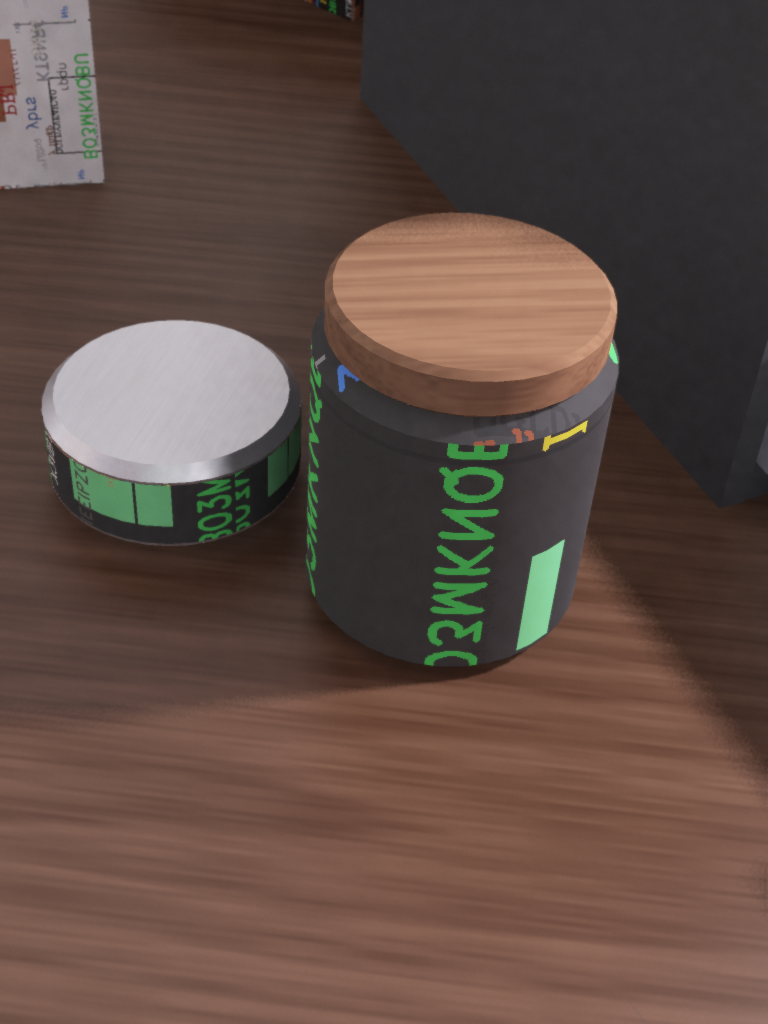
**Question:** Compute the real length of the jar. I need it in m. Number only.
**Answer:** 0.132

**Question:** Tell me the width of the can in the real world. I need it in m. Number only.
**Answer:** 0.082

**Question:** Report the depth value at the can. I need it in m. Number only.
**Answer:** 0.452

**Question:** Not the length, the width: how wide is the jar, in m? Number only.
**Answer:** 0.083

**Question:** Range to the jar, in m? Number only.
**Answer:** 0.366

